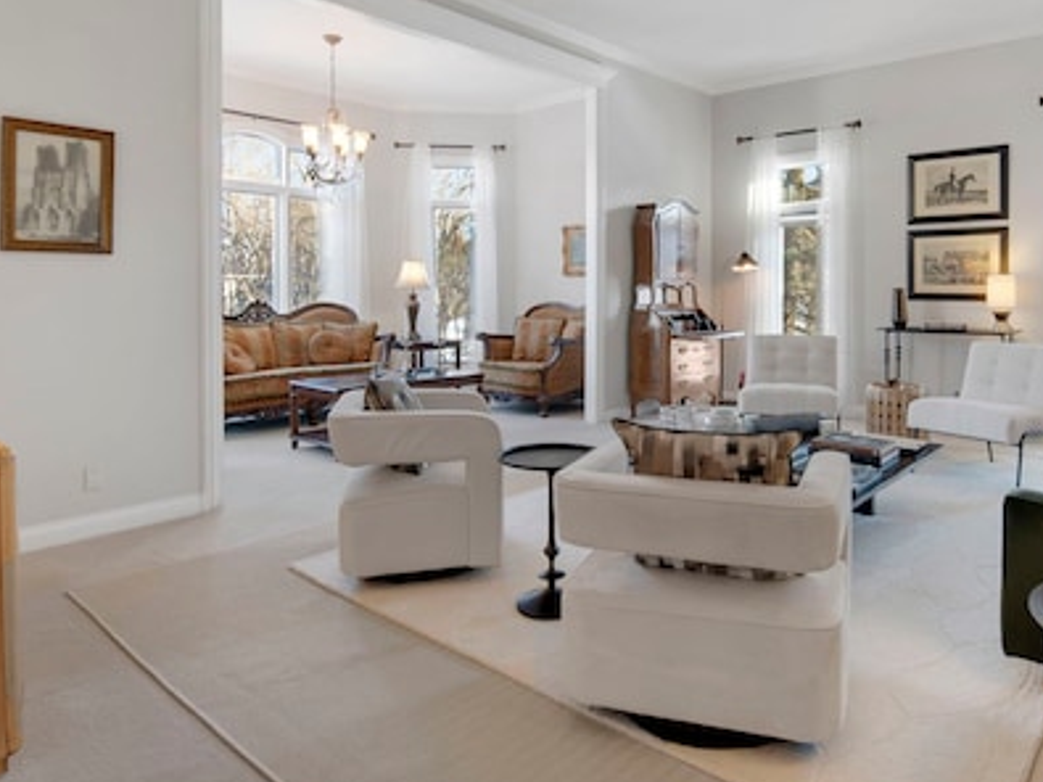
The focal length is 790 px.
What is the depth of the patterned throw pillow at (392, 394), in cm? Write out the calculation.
Endpoints: (363, 403), (420, 404)
True size ≈ 23.9 cm
Size in pixels = √((420 - 363)² + (404 - 403)²) = 57 px
Distance = focal length · true size / size in pixels = 790 · 23.9 / 57 = 331.2 cm
